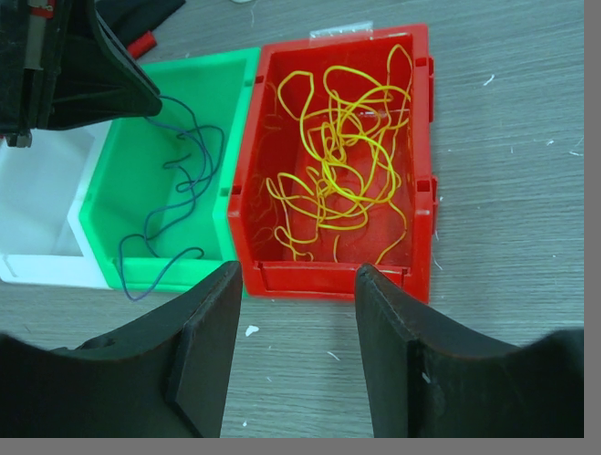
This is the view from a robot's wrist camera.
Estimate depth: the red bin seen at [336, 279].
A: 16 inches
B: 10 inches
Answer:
B
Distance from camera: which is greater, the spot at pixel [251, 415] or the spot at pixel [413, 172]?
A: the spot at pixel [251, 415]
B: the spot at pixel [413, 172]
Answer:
A
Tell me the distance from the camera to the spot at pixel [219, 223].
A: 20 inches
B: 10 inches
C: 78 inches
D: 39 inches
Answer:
B
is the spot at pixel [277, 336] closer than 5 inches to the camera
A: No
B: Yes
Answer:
A
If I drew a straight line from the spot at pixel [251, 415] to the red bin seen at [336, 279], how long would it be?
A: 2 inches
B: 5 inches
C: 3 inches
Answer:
B
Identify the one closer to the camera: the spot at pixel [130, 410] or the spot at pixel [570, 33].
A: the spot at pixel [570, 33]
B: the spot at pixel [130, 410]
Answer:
B
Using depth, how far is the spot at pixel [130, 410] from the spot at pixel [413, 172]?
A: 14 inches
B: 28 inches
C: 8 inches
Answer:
C
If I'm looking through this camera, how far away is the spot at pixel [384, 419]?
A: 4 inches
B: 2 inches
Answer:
A
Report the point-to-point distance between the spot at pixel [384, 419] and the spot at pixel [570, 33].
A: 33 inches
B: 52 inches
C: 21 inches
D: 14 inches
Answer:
D
